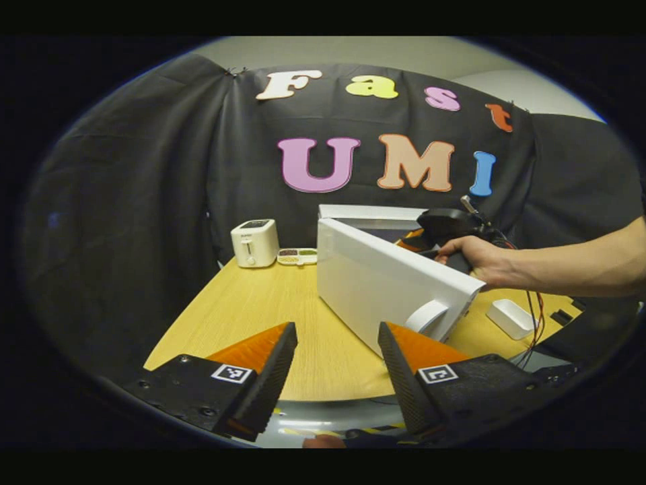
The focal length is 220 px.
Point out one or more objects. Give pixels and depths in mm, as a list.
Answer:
- table (244,316): 438 mm
- white tray (511,318): 290 mm
- small dish (297,256): 792 mm
- white toaster (254,242): 657 mm

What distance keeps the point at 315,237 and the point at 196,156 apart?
0.610 metres

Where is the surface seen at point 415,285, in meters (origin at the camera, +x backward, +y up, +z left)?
(-0.221, -0.055, -0.104)

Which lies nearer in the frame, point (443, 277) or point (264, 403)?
point (264, 403)

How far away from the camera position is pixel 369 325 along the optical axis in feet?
1.050

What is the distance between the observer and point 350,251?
1.118 feet

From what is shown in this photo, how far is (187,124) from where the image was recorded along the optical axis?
20.88 inches

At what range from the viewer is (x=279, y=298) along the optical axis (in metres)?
0.529

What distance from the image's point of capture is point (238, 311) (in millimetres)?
456

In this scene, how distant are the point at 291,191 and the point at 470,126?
35.62 inches

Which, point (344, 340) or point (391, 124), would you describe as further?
point (391, 124)

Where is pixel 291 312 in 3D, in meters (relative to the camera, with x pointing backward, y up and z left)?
(-0.468, -0.181, 0.076)

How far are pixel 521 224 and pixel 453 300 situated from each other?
101.4cm

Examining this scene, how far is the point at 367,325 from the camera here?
0.328m

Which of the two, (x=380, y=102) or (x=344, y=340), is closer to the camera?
(x=344, y=340)

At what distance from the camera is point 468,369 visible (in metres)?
0.061

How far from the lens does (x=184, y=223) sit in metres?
0.673

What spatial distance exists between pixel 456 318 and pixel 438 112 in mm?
969
